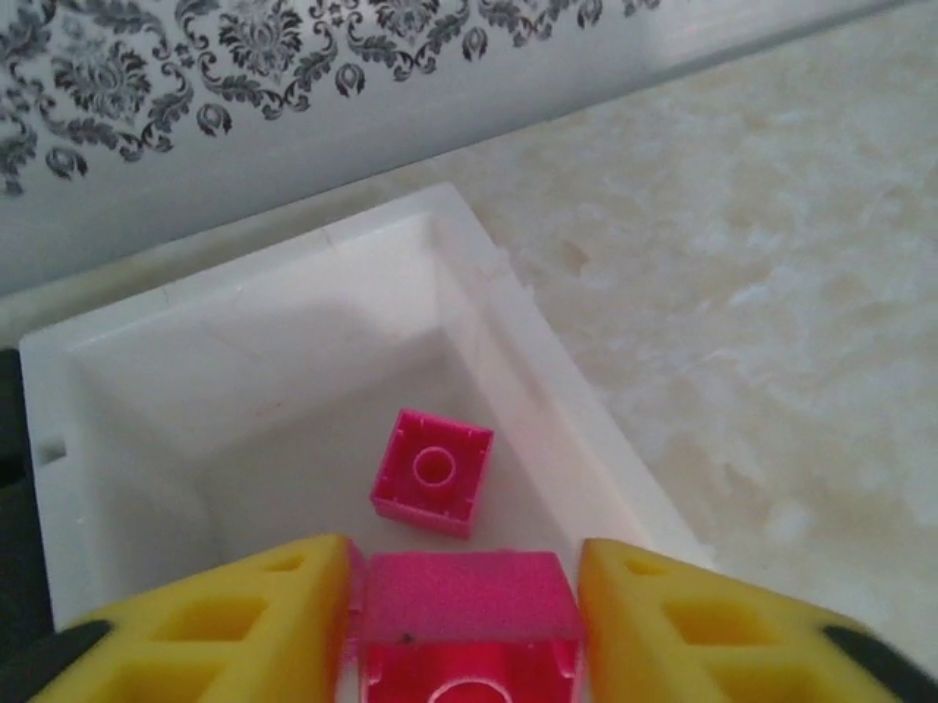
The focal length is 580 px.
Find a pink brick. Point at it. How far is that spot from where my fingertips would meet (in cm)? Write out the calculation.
Where the fingertips would meet: pixel (464, 566), depth ≈ 9.4 cm
Pink brick: pixel (466, 612), depth ≈ 7.9 cm
Forward = object depth - fingertip depth = 7.9 - 9.4 = -1.5 cm
Right of the fingertips ≈ 0.0 cm
Down from the fingertips ≈ 0.1 cm
Total distance = √(forward² + right² + down²) = √((-1.5)² + 0.0² + 0.1²) = 1.5 cm
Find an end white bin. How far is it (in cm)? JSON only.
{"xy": [484, 308], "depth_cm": 15.3}
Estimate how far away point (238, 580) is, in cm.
7.4
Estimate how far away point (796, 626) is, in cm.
6.4
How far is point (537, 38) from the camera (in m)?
0.27
